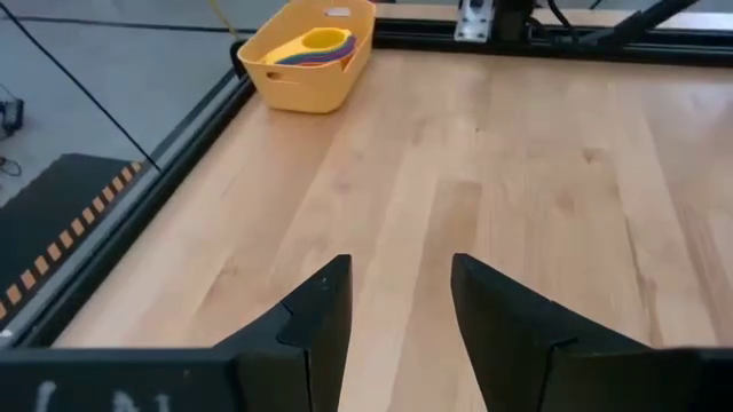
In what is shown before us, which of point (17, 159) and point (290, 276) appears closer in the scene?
point (290, 276)

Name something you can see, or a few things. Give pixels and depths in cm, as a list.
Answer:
- yellow-orange basket (300,87): 47.4 cm

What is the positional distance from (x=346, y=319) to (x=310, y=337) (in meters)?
0.031

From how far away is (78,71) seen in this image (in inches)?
96.26

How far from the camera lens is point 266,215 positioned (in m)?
0.401

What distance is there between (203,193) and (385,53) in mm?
370

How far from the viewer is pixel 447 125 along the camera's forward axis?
47.6cm

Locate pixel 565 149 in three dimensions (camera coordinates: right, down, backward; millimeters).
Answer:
(228, -71, -430)

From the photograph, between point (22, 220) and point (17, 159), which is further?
point (17, 159)

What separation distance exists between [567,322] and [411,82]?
0.524 meters

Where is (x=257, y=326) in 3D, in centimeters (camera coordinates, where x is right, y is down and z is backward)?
(-1.9, 2.0, -6.4)

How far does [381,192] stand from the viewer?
0.409 meters

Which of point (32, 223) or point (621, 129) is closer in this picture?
point (621, 129)

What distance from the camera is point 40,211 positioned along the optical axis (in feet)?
5.254

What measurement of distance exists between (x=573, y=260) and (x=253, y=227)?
316 mm

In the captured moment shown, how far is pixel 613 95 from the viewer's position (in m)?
0.490

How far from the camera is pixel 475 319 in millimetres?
87

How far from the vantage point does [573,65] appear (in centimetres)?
54.2
